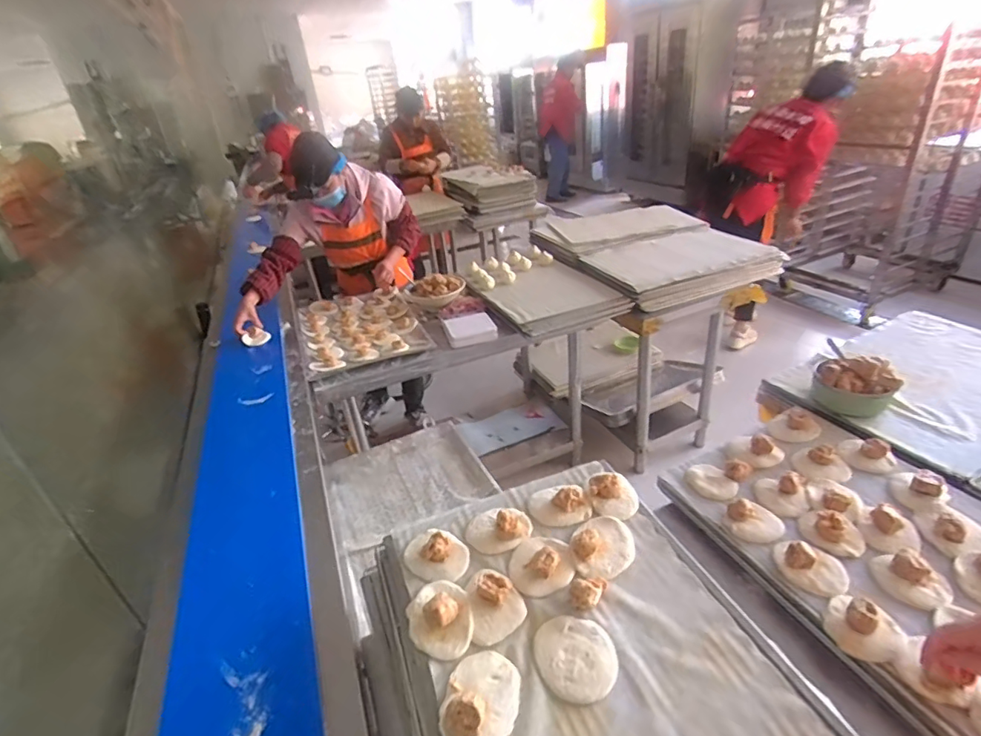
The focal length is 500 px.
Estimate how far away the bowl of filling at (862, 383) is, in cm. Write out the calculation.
Edge pixels: (814, 370), (893, 398)
Real span ≈ 17.3 cm
Span in the image = √((893 - 814)² + (398 - 370)²) = 84 px
Depth = focal length × real span / span in the image = 500 × 17.3 / 84 = 103.0 cm
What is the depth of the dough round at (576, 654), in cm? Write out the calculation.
Edge pixels: (576, 617), (576, 704)
Real span ≈ 10.5 cm
Span in the image = 704 - 617 = 87 px
Depth = focal length × real span / span in the image = 500 × 10.5 / 87 = 60.3 cm
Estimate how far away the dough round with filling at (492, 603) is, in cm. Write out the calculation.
Edge pixels: (490, 569), (490, 646)
Real span ≈ 10.2 cm
Span in the image = 646 - 569 = 77 px
Depth = focal length × real span / span in the image = 500 × 10.2 / 77 = 66.2 cm
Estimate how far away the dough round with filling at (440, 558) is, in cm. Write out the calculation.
Edge pixels: (403, 555), (470, 555)
Real span ≈ 10.0 cm
Span in the image = 470 - 403 = 67 px
Depth = focal length × real span / span in the image = 500 × 10.0 / 67 = 74.6 cm
